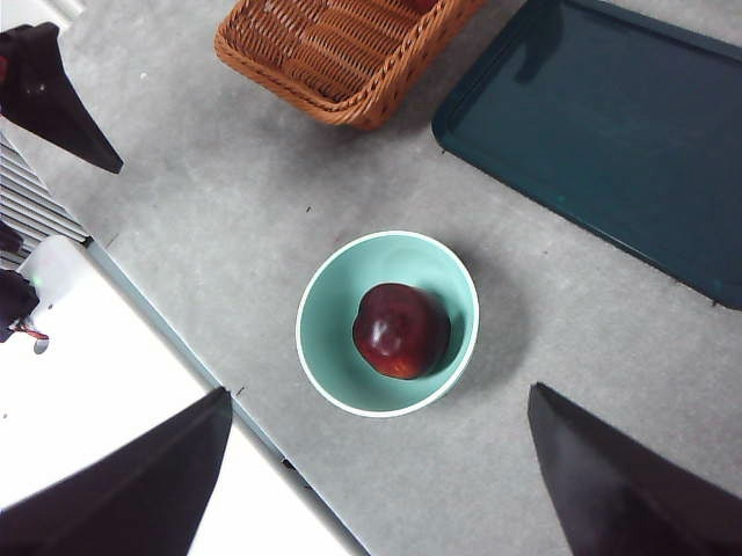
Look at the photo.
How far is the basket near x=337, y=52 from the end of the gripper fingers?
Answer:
roughly 427 mm
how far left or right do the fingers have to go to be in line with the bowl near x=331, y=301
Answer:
left by 34 mm
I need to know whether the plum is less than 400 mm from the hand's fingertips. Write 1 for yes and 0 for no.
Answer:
1
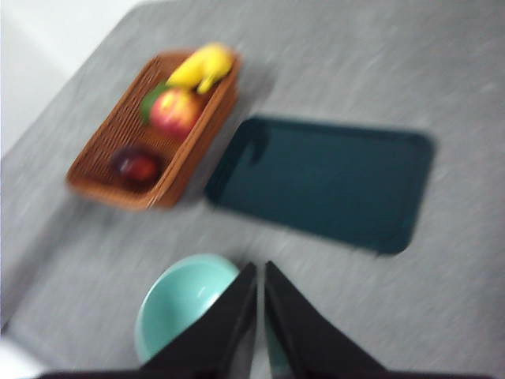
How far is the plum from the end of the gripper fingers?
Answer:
roughly 419 mm
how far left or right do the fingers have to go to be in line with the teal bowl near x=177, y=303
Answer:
left by 89 mm
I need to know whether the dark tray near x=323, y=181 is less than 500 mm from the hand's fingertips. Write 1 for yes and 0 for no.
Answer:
1
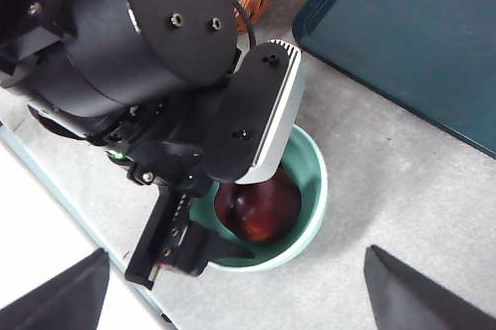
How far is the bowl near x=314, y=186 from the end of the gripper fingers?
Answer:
roughly 200 mm
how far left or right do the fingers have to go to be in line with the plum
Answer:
right by 14 mm
